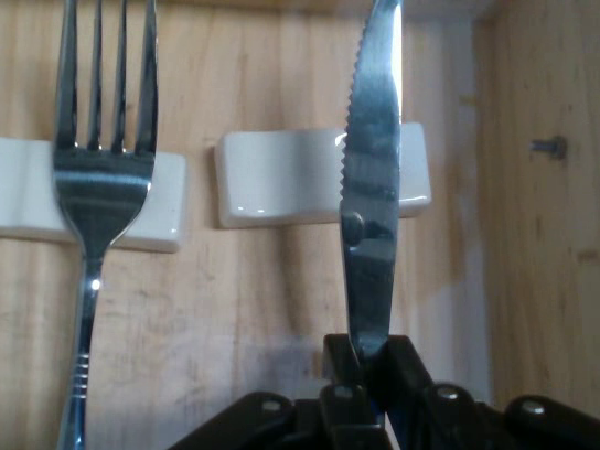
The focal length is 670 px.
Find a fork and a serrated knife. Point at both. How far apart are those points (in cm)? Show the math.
Fork: pixel (98, 188), depth ≈ 21.6 cm
Serrated knife: pixel (371, 188), depth ≈ 17.3 cm
Difference in the image plane ≈ 8.0 cm
Depth difference = 21.6 - 17.3 = 4.3 cm
Distance = √(difference in the image plane² + depth difference²) = √(8.0² + 4.3²) = 9.1 cm
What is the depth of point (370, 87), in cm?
16.8
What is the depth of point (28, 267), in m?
0.230
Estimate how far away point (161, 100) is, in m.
0.246
